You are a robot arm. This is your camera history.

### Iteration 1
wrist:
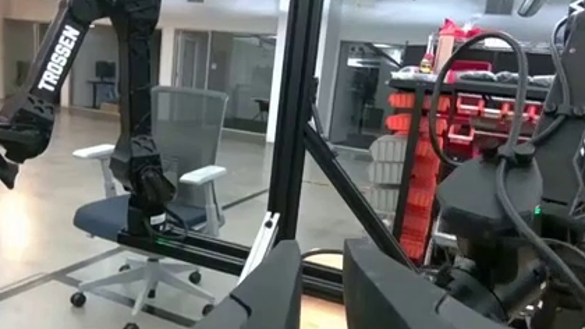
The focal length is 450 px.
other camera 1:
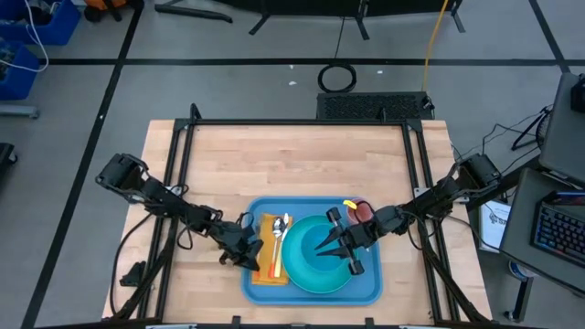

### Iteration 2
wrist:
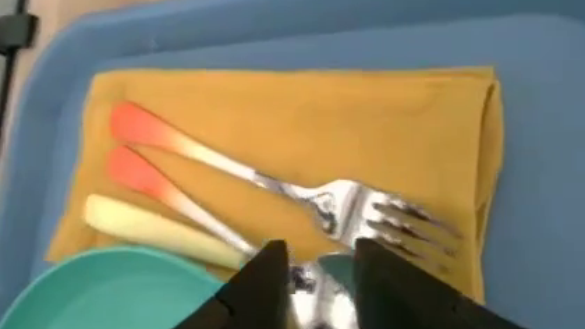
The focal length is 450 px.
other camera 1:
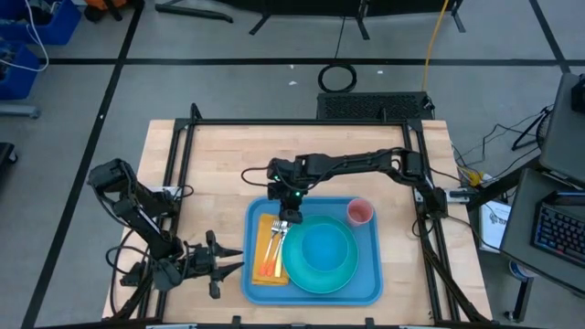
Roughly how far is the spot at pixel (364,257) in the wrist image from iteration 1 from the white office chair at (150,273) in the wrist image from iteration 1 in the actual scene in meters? 2.24
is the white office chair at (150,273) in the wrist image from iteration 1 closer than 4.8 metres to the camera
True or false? true
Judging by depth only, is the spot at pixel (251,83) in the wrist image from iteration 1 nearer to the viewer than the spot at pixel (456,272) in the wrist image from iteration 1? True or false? false
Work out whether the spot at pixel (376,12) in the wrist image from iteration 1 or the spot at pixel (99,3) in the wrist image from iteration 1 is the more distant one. spot at pixel (376,12) in the wrist image from iteration 1
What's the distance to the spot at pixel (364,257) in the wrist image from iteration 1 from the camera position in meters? 0.09
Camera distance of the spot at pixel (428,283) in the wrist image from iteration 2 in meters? 0.08
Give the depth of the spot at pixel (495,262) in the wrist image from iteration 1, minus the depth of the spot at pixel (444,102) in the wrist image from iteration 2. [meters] 0.17
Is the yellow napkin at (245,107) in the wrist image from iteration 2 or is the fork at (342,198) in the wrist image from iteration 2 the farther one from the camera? yellow napkin
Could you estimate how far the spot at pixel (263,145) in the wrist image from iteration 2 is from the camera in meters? 0.20
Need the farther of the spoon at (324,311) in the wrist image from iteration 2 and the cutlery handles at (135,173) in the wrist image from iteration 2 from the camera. cutlery handles
